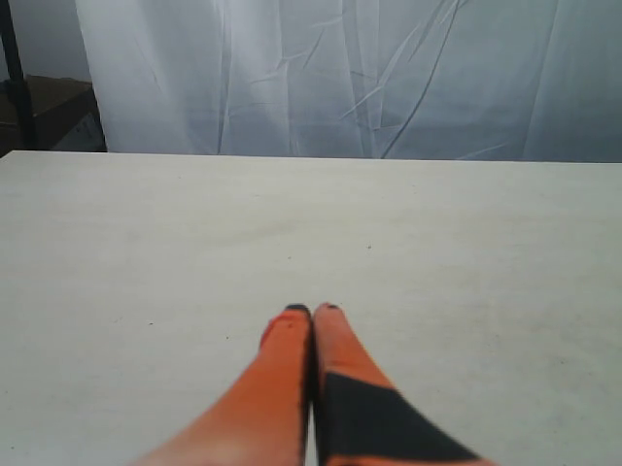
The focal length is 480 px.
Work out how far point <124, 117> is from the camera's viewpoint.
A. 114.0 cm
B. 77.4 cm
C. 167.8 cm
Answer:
B. 77.4 cm
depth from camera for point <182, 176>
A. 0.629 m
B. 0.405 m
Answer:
A. 0.629 m
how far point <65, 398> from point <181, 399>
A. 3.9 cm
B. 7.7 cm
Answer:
B. 7.7 cm
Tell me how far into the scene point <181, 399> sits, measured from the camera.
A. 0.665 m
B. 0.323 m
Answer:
B. 0.323 m
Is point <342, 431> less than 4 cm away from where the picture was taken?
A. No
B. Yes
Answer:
A. No
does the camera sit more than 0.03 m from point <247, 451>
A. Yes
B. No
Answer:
A. Yes
